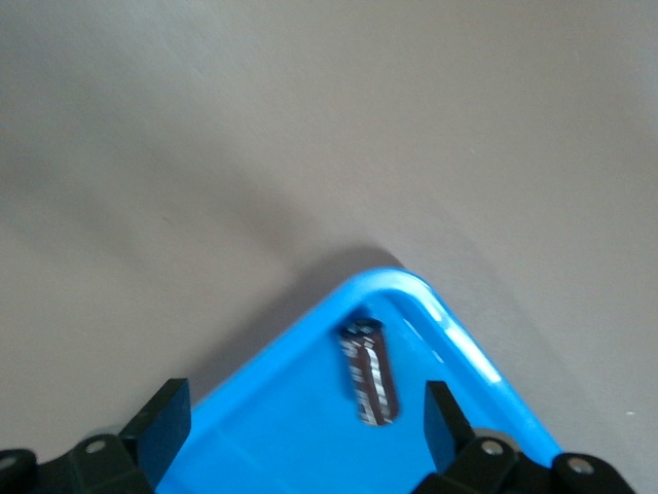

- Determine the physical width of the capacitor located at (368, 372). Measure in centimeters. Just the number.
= 2.5
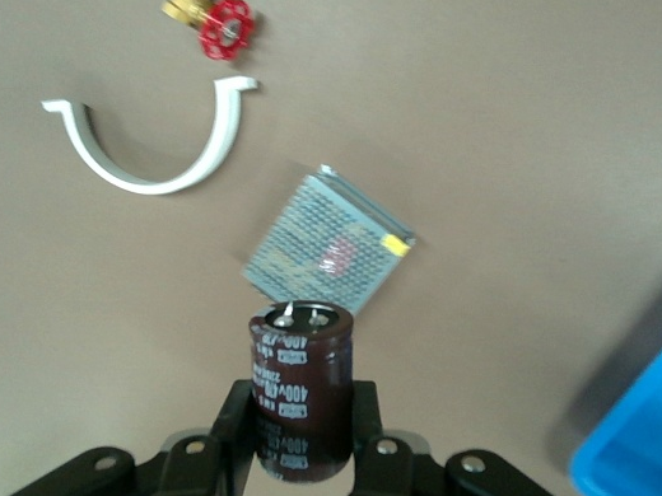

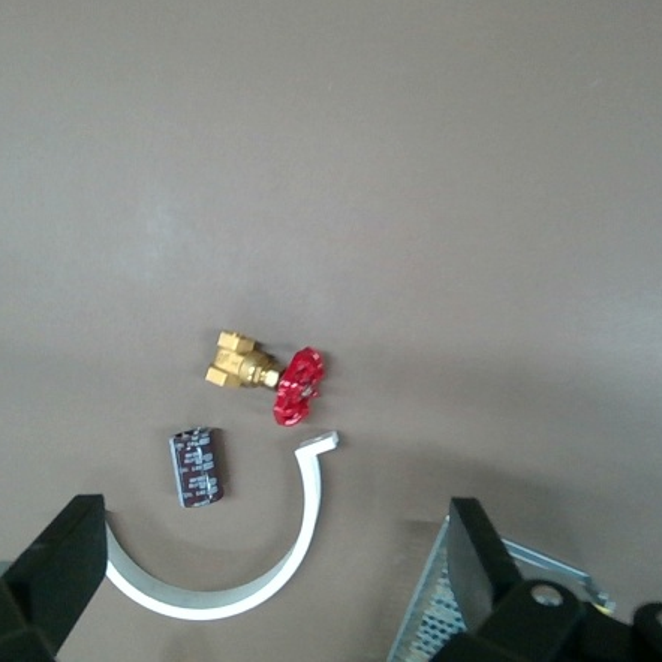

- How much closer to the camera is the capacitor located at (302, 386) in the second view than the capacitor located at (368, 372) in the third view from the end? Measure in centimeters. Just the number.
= 11.0
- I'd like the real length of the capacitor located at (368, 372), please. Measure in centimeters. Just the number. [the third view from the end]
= 6.6
